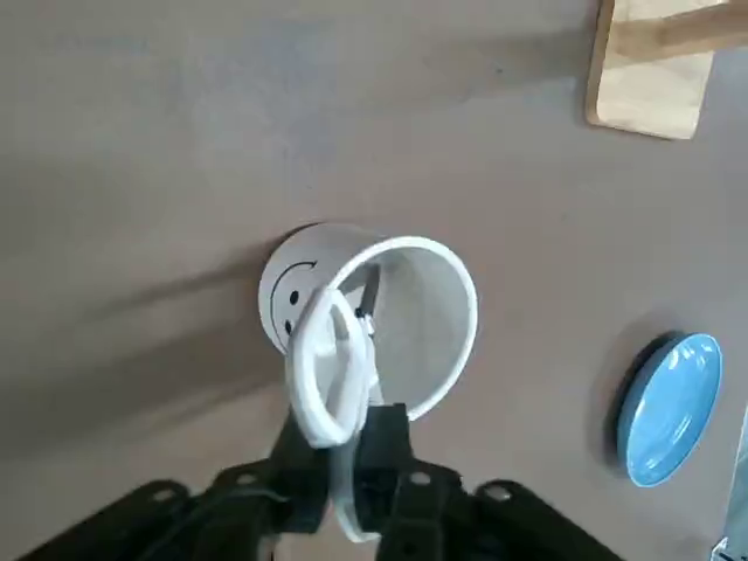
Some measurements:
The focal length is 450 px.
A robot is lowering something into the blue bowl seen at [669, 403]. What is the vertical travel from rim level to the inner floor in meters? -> 0.018
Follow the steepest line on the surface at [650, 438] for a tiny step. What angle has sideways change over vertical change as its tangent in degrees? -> 87
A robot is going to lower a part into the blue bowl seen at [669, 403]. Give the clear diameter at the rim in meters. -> 0.182
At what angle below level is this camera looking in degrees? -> 57
